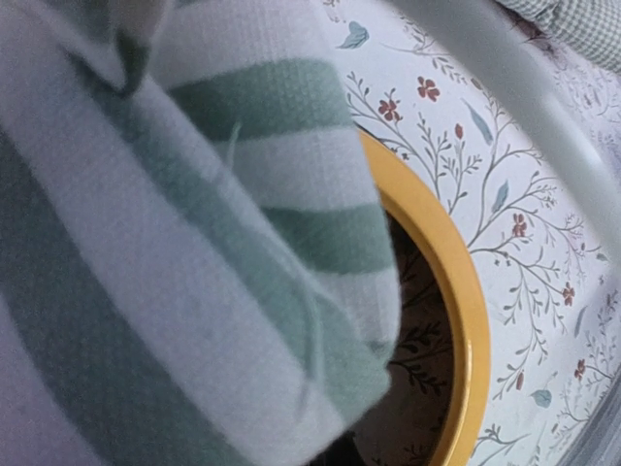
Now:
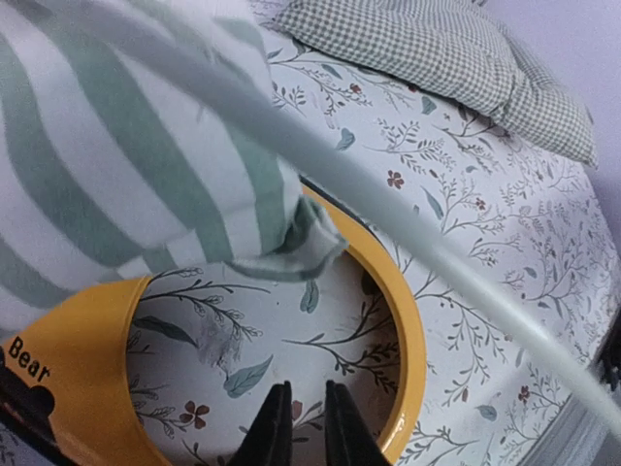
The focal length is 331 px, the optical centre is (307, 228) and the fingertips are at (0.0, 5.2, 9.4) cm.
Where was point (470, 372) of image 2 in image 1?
[527, 351]
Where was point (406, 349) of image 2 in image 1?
[462, 338]
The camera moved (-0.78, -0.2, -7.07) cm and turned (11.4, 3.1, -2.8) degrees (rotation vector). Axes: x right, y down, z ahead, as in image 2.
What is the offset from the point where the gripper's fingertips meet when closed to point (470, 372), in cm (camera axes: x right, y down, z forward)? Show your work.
In image 1: (527, 351)
Lens distortion: significant, but it mostly cancels in the depth
Without the rotation = (527, 351) rotated by (-11.4, -3.1, 2.8) degrees = (515, 438)
Shift in y = 438 - 372 = 66 px
Pixels from centre = 438 - 228 = 210 px
Depth = (focal length * move down - pixels from centre * move ahead) / shift = (331 * (-0.2) - 210 * (-7.07)) / 66 = (-66.2 - (-1484.7)) / 66 = 1418.5 / 66 = 21.5 cm
Right of the camera ~ 12.4 cm
Down from the camera ~ 11.0 cm
From the fingertips = (right, down, depth) - fingertips = (12.4, 11.0, 21.5) - (0.0, 5.2, 9.4) = (12.4, 5.8, 12.1) cm
Is that point where the fingertips would close? no
